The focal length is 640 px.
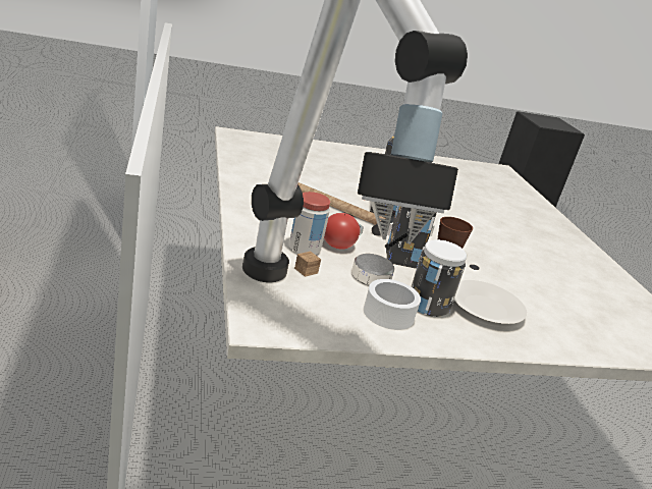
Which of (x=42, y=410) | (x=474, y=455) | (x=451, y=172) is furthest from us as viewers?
(x=474, y=455)

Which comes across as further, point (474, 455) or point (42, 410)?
point (474, 455)

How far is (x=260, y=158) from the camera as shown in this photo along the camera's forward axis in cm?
181.0

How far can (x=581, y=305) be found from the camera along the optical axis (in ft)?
4.617

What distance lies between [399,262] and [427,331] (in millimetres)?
243

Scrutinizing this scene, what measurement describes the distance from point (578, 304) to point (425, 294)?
1.342ft

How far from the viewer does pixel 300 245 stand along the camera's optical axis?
1.336m

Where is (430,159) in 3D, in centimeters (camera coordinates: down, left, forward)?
(-11.9, -14.6, 89.7)

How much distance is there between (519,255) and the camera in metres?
1.575

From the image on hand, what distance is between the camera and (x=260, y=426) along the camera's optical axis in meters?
1.817

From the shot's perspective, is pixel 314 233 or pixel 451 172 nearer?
pixel 451 172

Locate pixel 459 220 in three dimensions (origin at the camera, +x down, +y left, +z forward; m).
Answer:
(-0.056, -0.311, 1.496)

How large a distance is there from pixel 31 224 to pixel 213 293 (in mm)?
827

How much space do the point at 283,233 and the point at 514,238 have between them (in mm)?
724

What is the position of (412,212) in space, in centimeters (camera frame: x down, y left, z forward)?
(-4.7, -12.5, 93.1)

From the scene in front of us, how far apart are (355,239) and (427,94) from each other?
54.7 cm

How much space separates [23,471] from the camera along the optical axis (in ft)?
4.999

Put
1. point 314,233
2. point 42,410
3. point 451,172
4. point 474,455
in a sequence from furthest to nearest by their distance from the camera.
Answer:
1. point 474,455
2. point 42,410
3. point 314,233
4. point 451,172

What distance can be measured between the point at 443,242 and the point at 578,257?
0.573 m

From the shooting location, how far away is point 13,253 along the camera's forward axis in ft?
7.657

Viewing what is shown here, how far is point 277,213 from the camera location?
45.87 inches

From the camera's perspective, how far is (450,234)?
1.441 metres
